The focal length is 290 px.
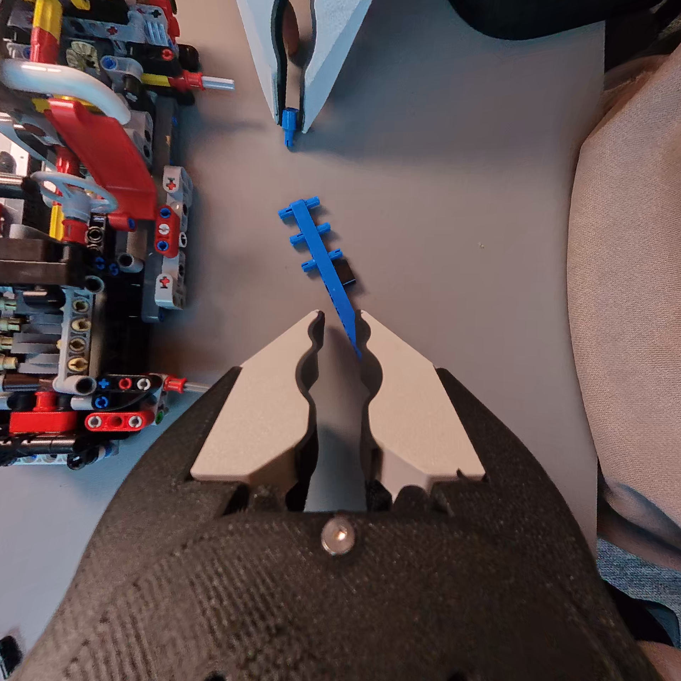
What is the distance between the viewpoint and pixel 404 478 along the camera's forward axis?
2.62 inches

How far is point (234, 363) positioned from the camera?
0.508 feet

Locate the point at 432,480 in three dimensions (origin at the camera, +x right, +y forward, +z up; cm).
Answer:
(2.0, 6.3, -3.1)

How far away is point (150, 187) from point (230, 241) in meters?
0.041

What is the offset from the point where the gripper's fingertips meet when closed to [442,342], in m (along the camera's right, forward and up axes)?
(0.060, 0.015, -0.016)

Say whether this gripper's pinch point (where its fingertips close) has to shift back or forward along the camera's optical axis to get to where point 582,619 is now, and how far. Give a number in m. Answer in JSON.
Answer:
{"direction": "back", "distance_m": 0.109}

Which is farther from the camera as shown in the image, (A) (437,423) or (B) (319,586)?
(A) (437,423)

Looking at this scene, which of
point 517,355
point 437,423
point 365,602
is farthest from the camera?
point 517,355

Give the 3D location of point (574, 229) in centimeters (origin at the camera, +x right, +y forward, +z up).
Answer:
(14.3, 17.5, 6.8)

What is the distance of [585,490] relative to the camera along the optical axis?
6.66 inches

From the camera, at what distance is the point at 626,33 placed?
20.0 centimetres

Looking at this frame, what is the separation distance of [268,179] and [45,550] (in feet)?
0.724

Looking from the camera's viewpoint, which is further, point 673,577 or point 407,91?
point 673,577

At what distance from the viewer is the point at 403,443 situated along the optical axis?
0.071 metres

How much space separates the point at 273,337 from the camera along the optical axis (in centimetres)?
15.8

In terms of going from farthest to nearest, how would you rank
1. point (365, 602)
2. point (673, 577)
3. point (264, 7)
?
point (673, 577) > point (264, 7) > point (365, 602)

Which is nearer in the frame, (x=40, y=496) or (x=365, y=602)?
(x=365, y=602)

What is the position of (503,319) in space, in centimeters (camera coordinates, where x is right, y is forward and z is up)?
(9.8, 17.2, 1.3)

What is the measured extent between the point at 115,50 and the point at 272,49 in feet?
0.256

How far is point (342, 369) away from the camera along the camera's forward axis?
0.528ft

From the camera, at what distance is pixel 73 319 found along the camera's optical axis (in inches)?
4.50

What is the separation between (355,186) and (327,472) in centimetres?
16.4

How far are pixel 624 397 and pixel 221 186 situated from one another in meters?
0.252

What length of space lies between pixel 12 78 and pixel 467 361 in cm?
21.9

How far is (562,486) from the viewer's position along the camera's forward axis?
16.8 cm

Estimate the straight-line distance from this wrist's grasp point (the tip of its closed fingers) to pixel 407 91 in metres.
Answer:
0.146

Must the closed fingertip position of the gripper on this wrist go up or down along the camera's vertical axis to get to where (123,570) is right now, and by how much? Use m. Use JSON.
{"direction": "down", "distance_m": 0.054}
